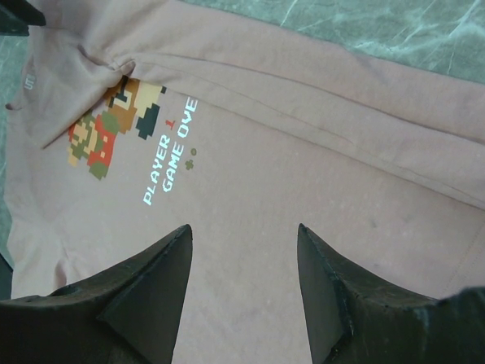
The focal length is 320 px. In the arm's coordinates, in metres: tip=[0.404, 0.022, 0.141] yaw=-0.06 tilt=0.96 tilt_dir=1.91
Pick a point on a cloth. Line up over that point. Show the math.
Cloth: at (238, 128)
Going straight down, the gripper lands at: (325, 214)
Error right in the image ~ -0.082 m
Error up in the image ~ 0.077 m
Image right, in the arm's axes = (cos(yaw), sin(yaw)) = (cos(-0.06), sin(-0.06)) = (0.998, -0.060)
Image up, in the arm's axes = (-sin(yaw), cos(yaw)) = (0.060, 0.998)
Move = error right * image right + error up * image up = -0.082 * (0.998, -0.060) + 0.077 * (0.060, 0.998) = (-0.077, 0.082) m
Target = tip + move = (0.404, 0.022) + (-0.077, 0.082) = (0.327, 0.104) m
Distance to move = sqrt((-0.077)**2 + 0.082**2) = 0.112 m
Lined up to begin with (within 0.02 m)? 0.112 >= 0.02, so no
